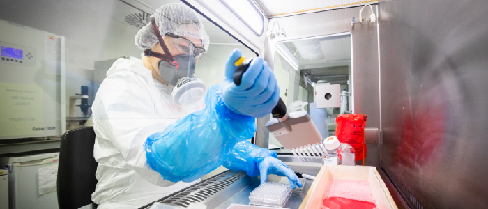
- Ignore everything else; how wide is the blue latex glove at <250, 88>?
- It's about 4.5 inches across.
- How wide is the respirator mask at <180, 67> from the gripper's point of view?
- Best guess: 5.7 inches.
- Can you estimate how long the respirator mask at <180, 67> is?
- 11.0 inches end to end.
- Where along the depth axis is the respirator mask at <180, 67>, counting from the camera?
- 31.2 inches or so.
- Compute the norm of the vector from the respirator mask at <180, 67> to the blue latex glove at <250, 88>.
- Straight line: 13.3 inches.
